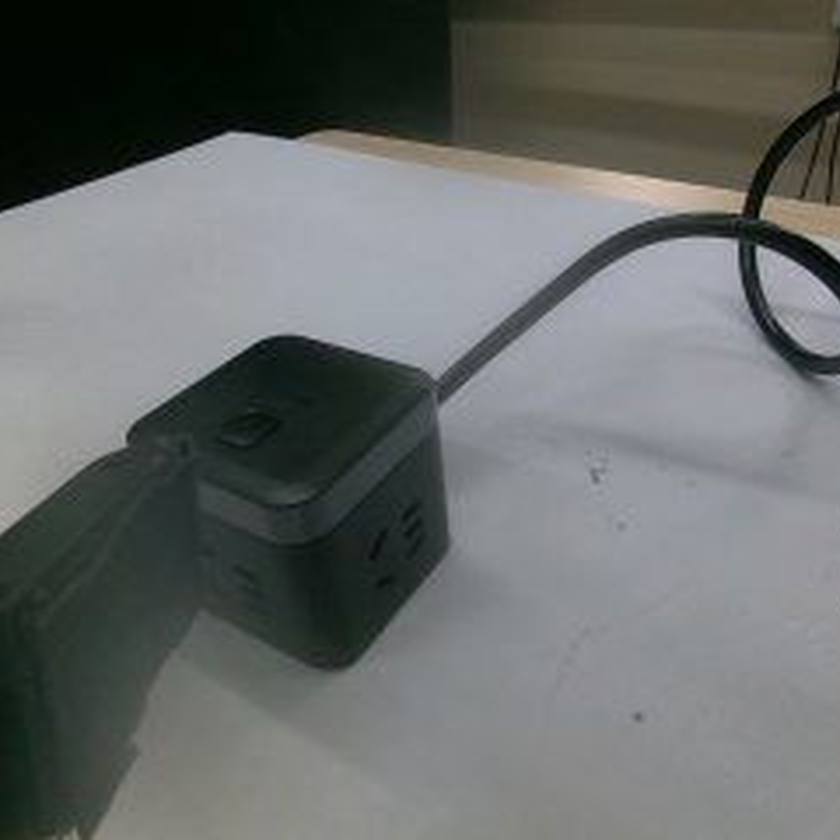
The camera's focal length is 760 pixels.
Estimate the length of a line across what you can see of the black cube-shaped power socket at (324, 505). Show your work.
Real span ≈ 8.2 cm
Edge pixels: (251, 347), (381, 626)
Span in the image = sqrt((381 - 251)^2 + (626 - 347)^2) = 308 px
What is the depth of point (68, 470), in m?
0.265
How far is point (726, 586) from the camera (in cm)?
20.4
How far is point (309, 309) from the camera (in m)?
0.356
